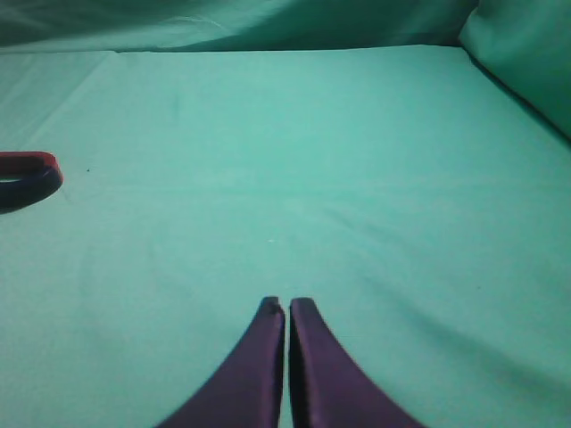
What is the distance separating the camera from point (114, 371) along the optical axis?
9.29 inches

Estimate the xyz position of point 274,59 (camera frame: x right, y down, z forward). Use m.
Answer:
(-0.017, -0.178, 0.562)

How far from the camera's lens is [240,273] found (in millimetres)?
289

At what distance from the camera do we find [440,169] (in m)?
0.37

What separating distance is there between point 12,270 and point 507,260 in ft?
1.08

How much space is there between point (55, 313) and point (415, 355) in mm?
211

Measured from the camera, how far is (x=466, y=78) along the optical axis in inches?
19.96

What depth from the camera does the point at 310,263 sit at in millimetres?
295

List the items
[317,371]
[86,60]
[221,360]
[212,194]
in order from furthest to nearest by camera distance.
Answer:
[86,60], [212,194], [221,360], [317,371]

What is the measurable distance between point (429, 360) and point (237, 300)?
116 mm

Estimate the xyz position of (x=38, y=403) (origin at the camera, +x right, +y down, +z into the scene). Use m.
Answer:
(-0.126, 0.104, 0.222)

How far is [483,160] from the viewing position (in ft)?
1.26

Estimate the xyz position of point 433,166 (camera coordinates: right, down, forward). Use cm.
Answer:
(12.5, -2.7, 37.8)

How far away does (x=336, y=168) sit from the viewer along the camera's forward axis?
0.38m

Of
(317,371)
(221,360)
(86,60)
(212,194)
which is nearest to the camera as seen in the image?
(317,371)

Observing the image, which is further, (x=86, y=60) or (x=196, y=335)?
(x=86, y=60)

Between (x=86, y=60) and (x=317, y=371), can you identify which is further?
(x=86, y=60)

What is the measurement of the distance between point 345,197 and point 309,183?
0.03 meters

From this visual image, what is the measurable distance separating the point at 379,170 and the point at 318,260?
118mm

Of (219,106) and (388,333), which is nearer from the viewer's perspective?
(388,333)

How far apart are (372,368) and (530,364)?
86mm

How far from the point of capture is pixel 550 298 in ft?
0.89

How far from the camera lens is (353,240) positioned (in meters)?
0.31
